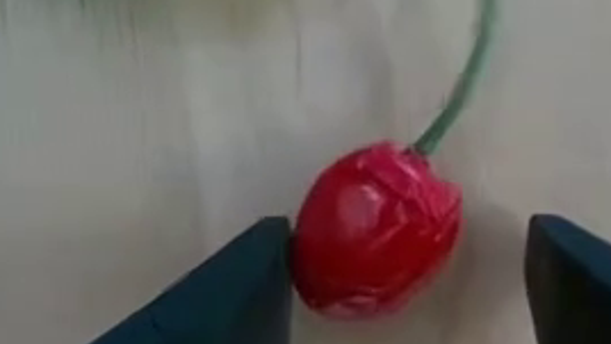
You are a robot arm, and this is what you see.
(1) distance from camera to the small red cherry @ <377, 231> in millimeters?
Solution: 92 mm
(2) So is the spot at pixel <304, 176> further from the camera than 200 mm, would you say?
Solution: No
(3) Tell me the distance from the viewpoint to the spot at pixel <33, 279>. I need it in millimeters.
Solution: 116 mm
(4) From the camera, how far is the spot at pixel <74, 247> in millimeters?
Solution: 115 mm
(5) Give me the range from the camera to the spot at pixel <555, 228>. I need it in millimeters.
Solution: 97 mm
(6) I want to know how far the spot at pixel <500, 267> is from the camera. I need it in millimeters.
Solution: 107 mm
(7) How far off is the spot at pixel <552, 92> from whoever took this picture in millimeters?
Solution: 105 mm
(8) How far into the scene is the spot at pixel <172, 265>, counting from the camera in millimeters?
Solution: 113 mm
